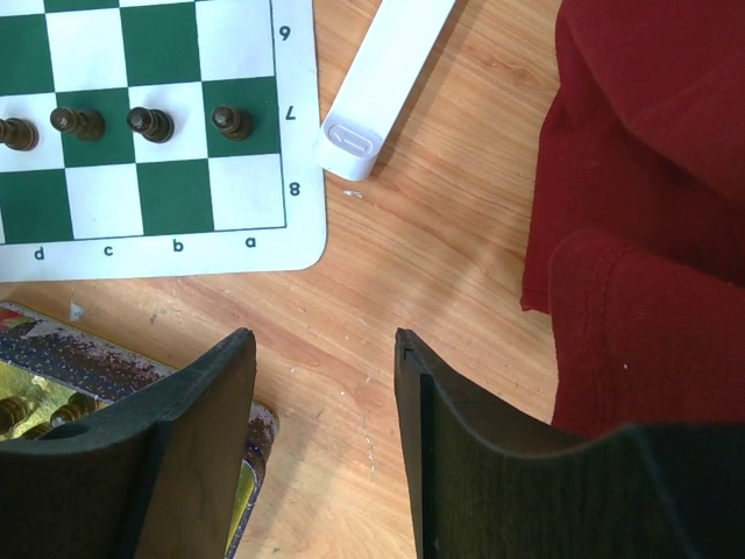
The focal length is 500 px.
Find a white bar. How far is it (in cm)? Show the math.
Position in the image: (408, 23)
Edges: (351, 65), (409, 94)
Size in the image = √((409 − 351)² + (94 − 65)²) = 65 px
Actual size ≈ 2.9 cm
Distance = focal length × actual size / size in the image = 500 × 2.9 / 65 = 22.3 cm
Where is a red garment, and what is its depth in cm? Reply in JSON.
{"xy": [682, 276], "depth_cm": 10.9}
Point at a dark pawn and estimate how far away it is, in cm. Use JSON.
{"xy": [150, 122], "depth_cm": 22.6}
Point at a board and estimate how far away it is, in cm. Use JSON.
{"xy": [120, 206], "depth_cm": 25.4}
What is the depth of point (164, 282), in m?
0.26
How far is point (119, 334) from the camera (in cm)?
26.6
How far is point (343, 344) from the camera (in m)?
0.26
